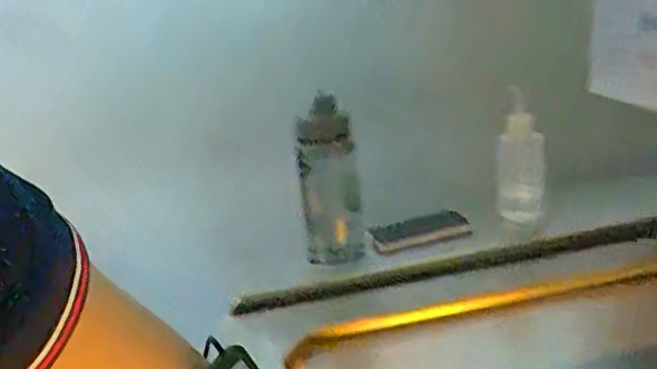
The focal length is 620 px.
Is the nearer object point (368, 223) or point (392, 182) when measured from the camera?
point (368, 223)

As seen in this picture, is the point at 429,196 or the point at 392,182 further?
the point at 392,182

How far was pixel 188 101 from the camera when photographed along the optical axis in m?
1.10

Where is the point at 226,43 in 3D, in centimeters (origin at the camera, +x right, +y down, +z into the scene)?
(-16.6, -22.9, 101.4)

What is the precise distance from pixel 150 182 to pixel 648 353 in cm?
85.1

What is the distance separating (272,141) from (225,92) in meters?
0.14

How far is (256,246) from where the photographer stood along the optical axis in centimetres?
105.3

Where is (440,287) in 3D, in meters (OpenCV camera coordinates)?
(0.157, 0.145, 0.875)

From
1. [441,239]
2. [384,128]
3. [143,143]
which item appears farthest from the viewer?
[384,128]

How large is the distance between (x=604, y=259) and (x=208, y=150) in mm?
653

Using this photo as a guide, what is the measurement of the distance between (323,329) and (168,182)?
47.2 centimetres

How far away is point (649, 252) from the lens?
2.916 feet

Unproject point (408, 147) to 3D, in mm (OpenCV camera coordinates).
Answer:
(169, -79, 1321)

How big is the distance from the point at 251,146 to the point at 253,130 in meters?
0.03

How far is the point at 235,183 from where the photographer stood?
3.446ft

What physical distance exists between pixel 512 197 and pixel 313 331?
1.276 ft

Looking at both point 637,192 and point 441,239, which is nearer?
point 441,239

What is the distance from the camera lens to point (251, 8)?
37.80 inches

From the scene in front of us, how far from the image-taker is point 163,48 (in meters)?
1.14

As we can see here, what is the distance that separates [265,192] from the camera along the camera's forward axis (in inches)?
39.50

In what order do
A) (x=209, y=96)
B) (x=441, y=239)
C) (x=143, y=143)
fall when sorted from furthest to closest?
(x=143, y=143), (x=209, y=96), (x=441, y=239)

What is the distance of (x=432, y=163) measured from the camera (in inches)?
47.22

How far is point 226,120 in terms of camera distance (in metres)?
1.04
